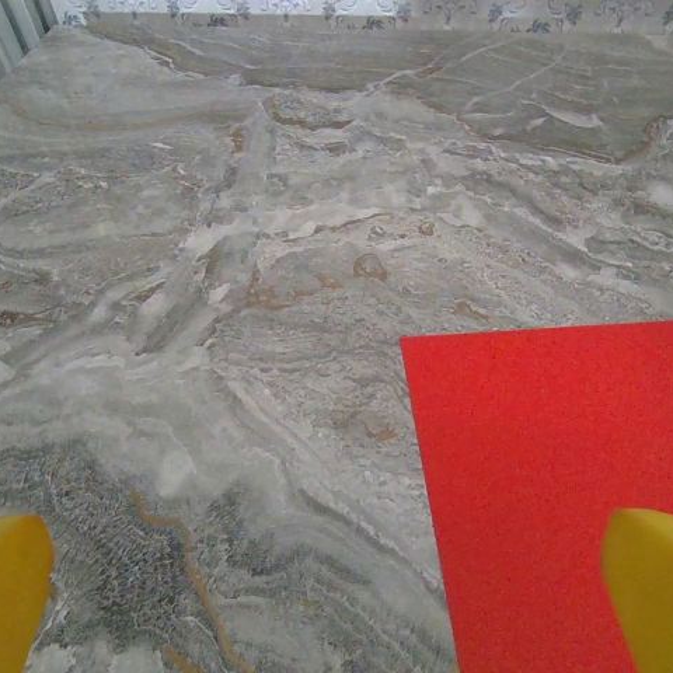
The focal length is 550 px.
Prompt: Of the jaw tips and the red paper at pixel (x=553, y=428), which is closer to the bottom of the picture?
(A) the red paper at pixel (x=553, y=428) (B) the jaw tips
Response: (B)

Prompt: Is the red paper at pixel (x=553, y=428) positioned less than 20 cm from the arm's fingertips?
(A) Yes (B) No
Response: (A)

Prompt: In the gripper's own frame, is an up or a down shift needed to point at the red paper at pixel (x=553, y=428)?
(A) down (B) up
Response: (A)

